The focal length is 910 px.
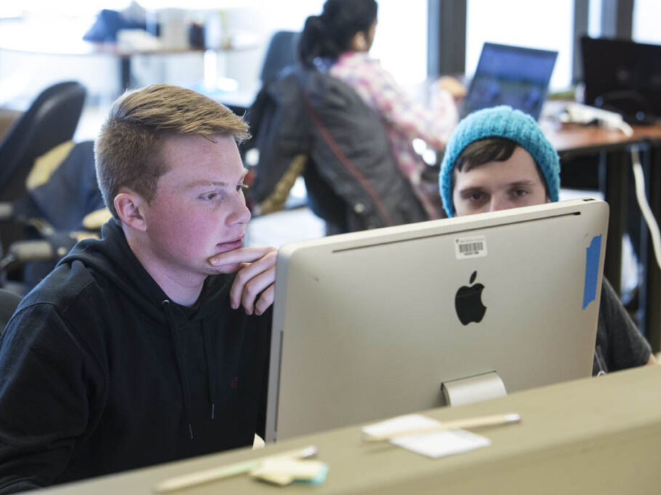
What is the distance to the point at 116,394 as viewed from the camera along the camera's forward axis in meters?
1.20

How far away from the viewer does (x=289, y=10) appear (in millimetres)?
5260

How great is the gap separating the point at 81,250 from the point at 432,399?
0.57 meters

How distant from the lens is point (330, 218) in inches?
124

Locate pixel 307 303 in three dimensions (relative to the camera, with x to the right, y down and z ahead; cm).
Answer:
(-2, 5, 88)

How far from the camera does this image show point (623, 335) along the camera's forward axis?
4.98 feet

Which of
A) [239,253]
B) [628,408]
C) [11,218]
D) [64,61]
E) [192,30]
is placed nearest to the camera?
[628,408]

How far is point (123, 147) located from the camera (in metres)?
1.29

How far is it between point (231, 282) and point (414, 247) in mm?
484

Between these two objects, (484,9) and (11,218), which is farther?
(484,9)

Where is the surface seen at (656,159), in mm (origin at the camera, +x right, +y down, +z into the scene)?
(1205, -324, 3350)

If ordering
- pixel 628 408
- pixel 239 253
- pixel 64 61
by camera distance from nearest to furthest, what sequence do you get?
pixel 628 408, pixel 239 253, pixel 64 61

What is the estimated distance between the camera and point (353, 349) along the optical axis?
0.92m

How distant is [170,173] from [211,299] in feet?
0.62

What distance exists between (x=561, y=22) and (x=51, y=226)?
145 inches

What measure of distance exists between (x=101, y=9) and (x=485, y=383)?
4.25 m

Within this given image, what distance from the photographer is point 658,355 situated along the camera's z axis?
3.39 metres

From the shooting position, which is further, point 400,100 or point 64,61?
point 64,61

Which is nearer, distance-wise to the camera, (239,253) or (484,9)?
(239,253)

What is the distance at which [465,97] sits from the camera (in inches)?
130

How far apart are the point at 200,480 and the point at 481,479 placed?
220 millimetres

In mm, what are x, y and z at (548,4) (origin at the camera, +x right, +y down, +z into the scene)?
(1271, -1422, 5291)

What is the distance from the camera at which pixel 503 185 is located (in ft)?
5.26
